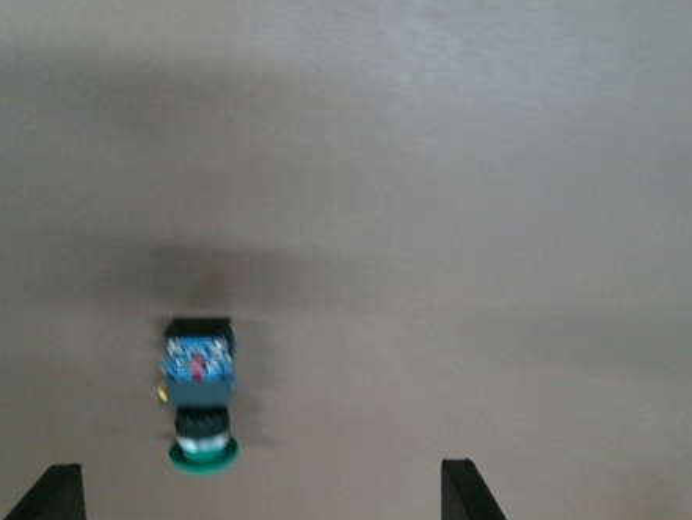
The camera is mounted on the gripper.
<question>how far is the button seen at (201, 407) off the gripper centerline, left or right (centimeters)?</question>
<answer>left 4.0 centimeters</answer>
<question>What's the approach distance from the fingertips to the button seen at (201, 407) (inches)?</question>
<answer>around 5.7 inches</answer>
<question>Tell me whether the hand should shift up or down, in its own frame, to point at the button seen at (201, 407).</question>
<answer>down</answer>
